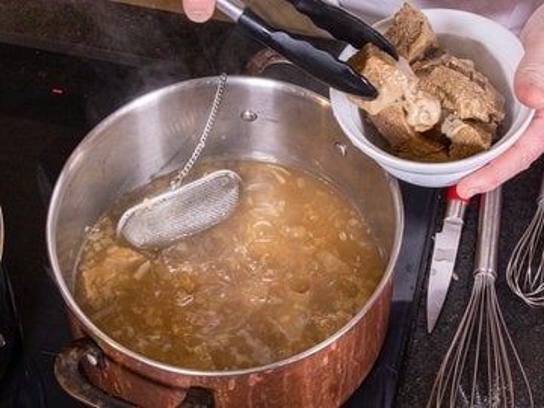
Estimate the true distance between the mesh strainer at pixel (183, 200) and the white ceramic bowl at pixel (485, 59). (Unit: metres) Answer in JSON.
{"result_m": 0.269}
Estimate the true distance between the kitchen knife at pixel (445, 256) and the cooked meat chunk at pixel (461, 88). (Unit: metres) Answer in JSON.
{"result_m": 0.154}
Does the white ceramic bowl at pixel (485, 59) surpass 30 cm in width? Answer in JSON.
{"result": false}
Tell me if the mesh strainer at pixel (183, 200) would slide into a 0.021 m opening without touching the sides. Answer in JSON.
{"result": false}
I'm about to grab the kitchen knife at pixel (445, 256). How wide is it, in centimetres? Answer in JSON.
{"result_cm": 1.8}
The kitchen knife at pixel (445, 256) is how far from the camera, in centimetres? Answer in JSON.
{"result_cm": 105.1}
